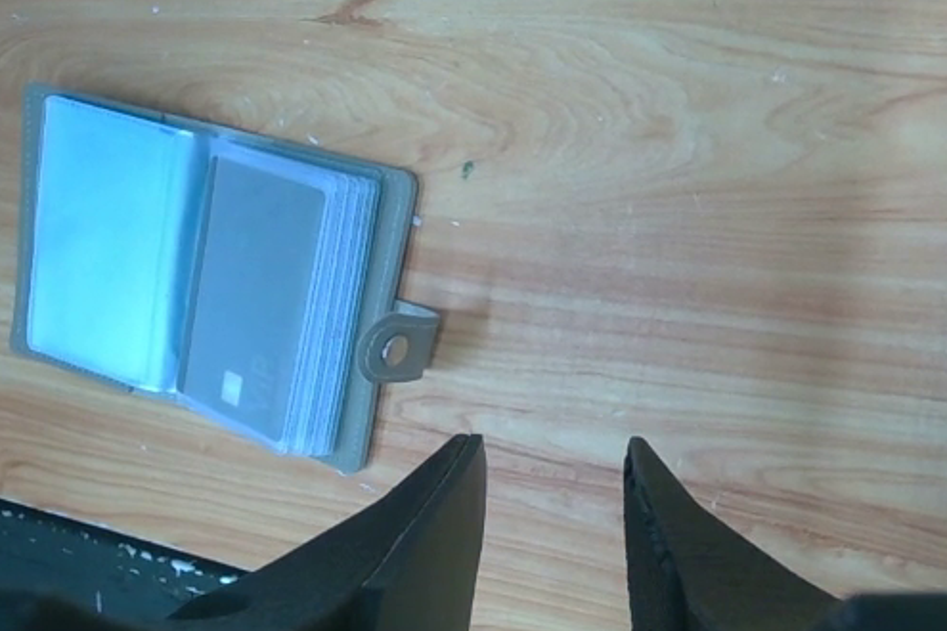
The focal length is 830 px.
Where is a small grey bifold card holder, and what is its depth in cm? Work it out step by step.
Location: (106, 259)
Edge pixels: (184, 405), (250, 134)
Size in the image = √((250 - 184)² + (405 - 134)²) = 279 px
Physical size ≈ 9.9 cm
Depth = focal length × physical size / size in the image = 830 × 9.9 / 279 = 29.5 cm
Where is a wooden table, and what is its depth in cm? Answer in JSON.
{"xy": [923, 182], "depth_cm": 21.6}
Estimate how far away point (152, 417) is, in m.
0.318
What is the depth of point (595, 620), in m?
0.264
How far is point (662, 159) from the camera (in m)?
0.239
